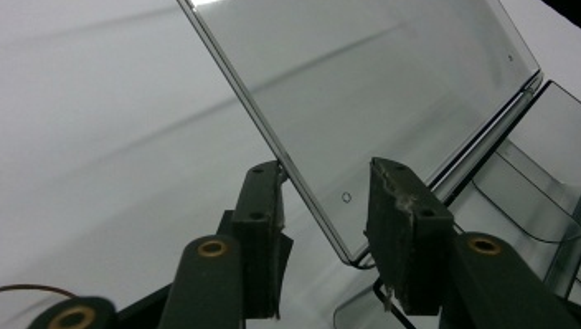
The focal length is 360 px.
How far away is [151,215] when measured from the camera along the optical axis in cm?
14.1

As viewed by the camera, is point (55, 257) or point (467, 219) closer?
point (55, 257)

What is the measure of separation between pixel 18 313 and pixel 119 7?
6.56 inches

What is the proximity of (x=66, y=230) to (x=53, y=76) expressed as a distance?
0.079 m

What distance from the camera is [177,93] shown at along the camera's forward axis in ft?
0.597

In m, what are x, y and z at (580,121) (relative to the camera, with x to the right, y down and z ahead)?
(0.162, -0.024, 0.196)

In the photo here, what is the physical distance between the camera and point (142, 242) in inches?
5.28

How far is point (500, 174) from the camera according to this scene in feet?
0.687

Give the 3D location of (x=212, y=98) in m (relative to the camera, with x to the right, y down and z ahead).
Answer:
(-0.041, -0.034, 0.187)

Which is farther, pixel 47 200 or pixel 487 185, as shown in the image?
pixel 487 185

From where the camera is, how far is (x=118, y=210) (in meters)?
0.138

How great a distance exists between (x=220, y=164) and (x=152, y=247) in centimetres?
4.7

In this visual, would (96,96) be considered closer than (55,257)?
No

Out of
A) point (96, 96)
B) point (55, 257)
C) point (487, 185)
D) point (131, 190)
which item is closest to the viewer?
point (55, 257)

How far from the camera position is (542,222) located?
0.194 m

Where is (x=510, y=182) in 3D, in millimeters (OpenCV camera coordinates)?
(130, 11, 207)

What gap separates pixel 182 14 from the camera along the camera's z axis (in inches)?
8.62

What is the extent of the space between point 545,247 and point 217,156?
176 millimetres

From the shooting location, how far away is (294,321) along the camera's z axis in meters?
0.134

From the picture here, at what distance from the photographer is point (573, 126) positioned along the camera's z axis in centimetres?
19.9

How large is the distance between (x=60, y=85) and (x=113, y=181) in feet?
0.191

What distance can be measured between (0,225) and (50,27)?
110 millimetres

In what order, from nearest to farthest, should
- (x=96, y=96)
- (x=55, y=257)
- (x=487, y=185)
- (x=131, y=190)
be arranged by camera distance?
(x=55, y=257) < (x=131, y=190) < (x=96, y=96) < (x=487, y=185)
